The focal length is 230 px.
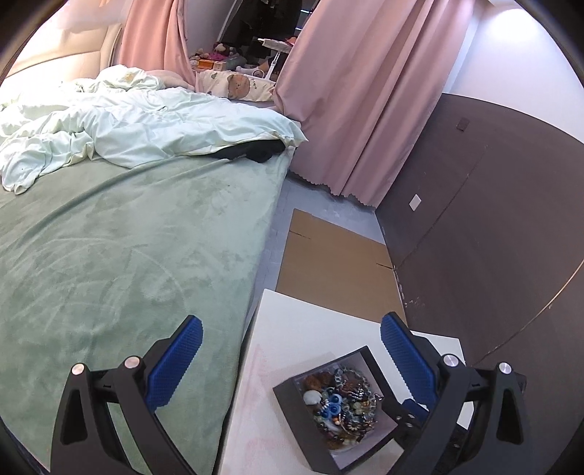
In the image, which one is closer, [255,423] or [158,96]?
[255,423]

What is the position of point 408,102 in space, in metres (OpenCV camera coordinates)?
(0.790, -1.006, 1.128)

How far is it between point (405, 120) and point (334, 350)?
1577mm

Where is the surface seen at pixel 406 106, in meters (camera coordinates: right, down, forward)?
(0.783, -0.982, 1.151)

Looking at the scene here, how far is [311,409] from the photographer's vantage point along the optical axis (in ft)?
0.63

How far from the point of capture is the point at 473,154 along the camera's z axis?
800 mm

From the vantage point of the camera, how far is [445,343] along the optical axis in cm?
35.9

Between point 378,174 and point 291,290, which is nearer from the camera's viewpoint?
point 291,290

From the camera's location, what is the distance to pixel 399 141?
1318 millimetres

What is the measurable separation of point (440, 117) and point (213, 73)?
1.68m

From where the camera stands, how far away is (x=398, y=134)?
51.02 inches

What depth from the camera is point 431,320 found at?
0.86 meters

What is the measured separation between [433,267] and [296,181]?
46.59 inches

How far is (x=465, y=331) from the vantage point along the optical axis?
25.30 inches

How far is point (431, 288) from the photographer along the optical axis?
0.94 metres

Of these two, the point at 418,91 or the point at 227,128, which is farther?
the point at 418,91

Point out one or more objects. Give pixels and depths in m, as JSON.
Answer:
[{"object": "bed", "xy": [110, 256], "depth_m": 0.248}, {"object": "jewelry", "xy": [341, 405], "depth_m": 0.197}]
